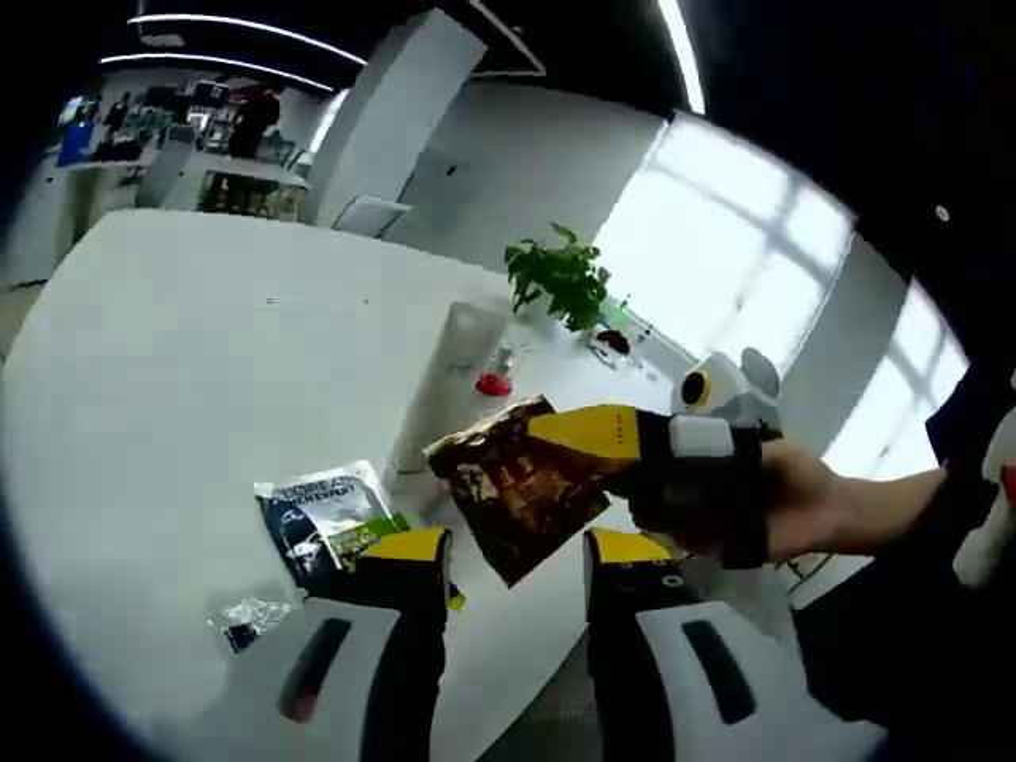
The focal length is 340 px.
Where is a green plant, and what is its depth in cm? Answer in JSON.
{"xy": [562, 273], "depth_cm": 98.4}
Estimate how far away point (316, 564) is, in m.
0.183
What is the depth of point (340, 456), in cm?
28.6
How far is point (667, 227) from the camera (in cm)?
217.7
